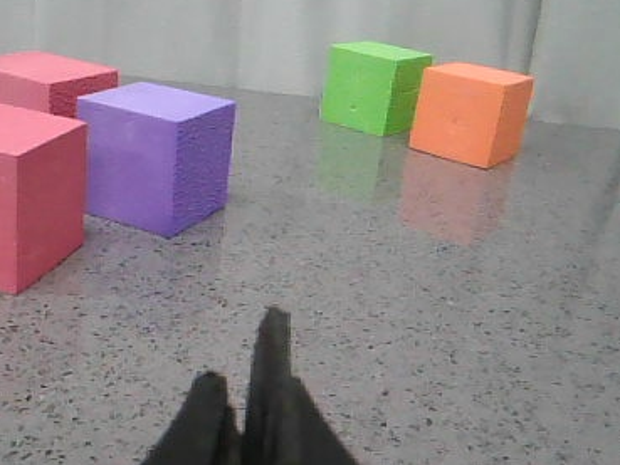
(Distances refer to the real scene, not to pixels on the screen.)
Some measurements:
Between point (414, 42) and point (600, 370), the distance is 46.5 cm.
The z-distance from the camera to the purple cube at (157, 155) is 39.7 cm.
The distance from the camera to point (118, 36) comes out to 73.6 cm.
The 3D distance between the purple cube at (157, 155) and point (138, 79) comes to 36.5 cm.
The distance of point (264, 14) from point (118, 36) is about 13.3 cm.
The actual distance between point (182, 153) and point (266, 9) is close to 37.3 cm.
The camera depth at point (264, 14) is 73.6 cm.
